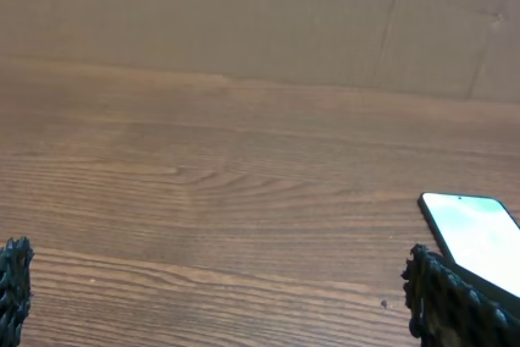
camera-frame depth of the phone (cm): 32.7
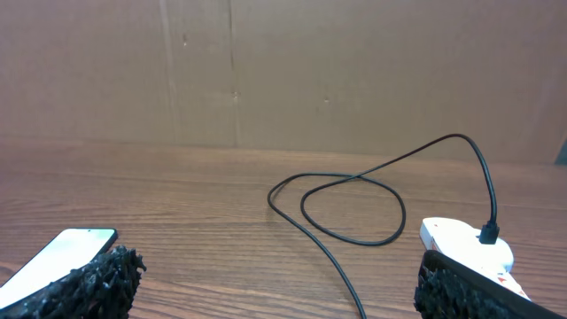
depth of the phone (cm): 34.6
